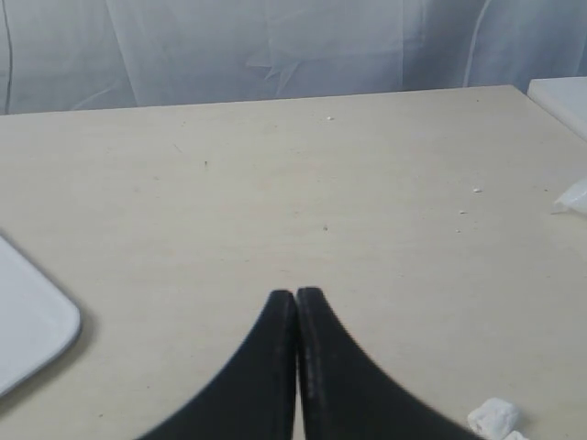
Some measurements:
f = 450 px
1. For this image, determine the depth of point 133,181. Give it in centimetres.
Around 48.9 centimetres.
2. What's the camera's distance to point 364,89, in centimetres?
Roughly 81.5 centimetres.
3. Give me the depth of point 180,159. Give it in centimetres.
The depth is 52.6 centimetres.
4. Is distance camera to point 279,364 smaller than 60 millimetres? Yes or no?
no
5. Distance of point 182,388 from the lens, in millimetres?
About 287 millimetres from the camera.
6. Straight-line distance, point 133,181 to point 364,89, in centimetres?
Best guess: 47.9 centimetres.
